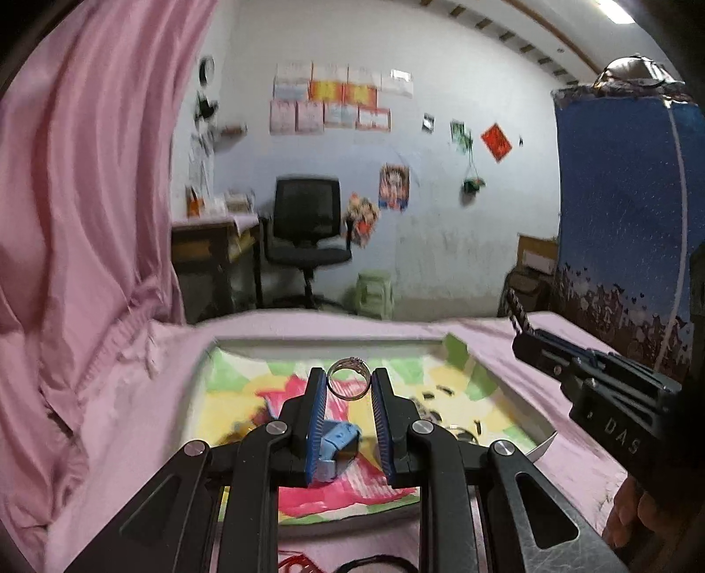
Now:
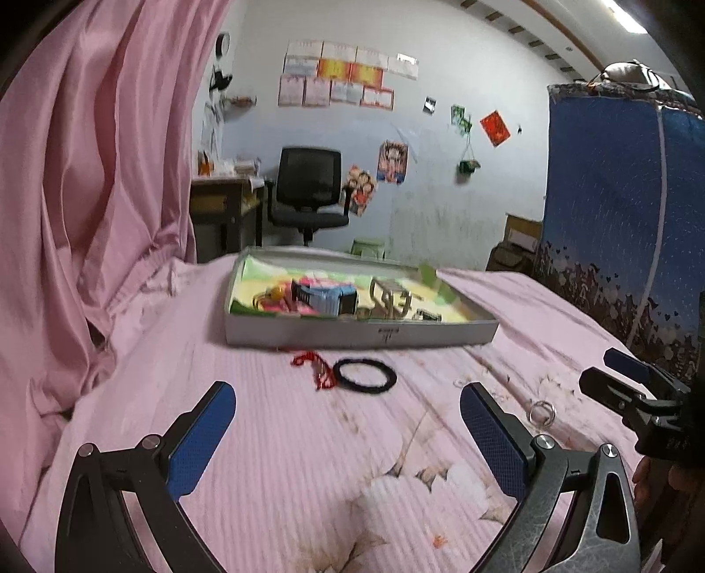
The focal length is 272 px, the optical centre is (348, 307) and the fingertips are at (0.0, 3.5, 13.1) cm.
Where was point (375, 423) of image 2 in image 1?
out of view
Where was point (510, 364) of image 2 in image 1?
[564, 491]
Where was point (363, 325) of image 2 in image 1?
[375, 516]
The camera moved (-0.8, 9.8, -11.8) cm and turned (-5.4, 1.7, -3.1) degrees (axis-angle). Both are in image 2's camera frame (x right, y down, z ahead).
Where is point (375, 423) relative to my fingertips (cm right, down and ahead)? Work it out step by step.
Match in image 1: out of view, so can't triangulate
Depth by eye ≈ 17.4 cm
Right of the camera ≈ 1.9 cm
Down from the camera ≈ 7.9 cm
Offset = (right, down, depth) − fingertips = (1.9, 7.9, 17.4) − (0.0, 3.5, 13.1) = (1.9, 4.4, 4.3) cm
Is that point where the fingertips would close? no
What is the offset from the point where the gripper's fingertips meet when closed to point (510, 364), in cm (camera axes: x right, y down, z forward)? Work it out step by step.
Match in image 1: (564, 491)
Lens distortion: too large to triangulate
Depth by eye ≈ 28.3 cm
Right of the camera ≈ 19.6 cm
Down from the camera ≈ 7.0 cm
Offset = (right, down, depth) − fingertips = (19.6, 7.0, 28.3) − (0.0, 3.5, 13.1) = (19.6, 3.5, 15.2) cm
Is that point where the fingertips would close? no
